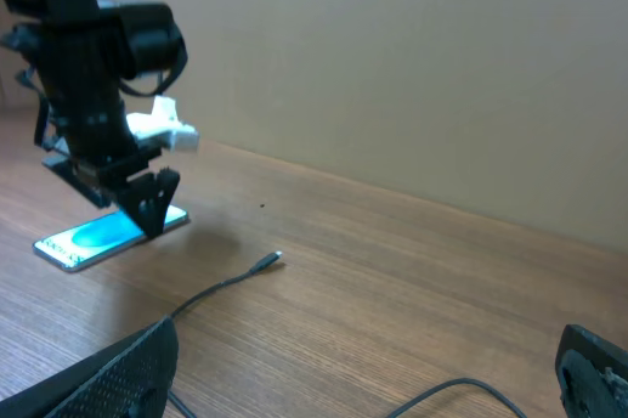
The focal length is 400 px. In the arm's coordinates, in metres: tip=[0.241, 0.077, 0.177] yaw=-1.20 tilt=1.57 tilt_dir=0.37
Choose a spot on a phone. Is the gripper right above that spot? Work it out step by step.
Phone: at (75, 248)
Spot straight below the gripper: below the picture
Gap right in the picture: about -0.283 m
Gap up in the picture: about 0.271 m
Picture right, in the arm's axes = (cos(yaw), sin(yaw)) = (cos(-1.20), sin(-1.20)) = (0.362, -0.932)
Picture up, in the arm's axes = (-sin(yaw), cos(yaw)) = (0.932, 0.362)
Move = gap right * picture right + gap up * picture up = -0.283 * (0.362, -0.932) + 0.271 * (0.932, 0.362) = (0.150, 0.362) m
Target = tip + move = (0.241, 0.077) + (0.150, 0.362) = (0.391, 0.439) m
Distance to move = sqrt(0.150^2 + 0.362^2) = 0.392 m
Lined up (within 0.02 m)? 0.392 >= 0.02, so no
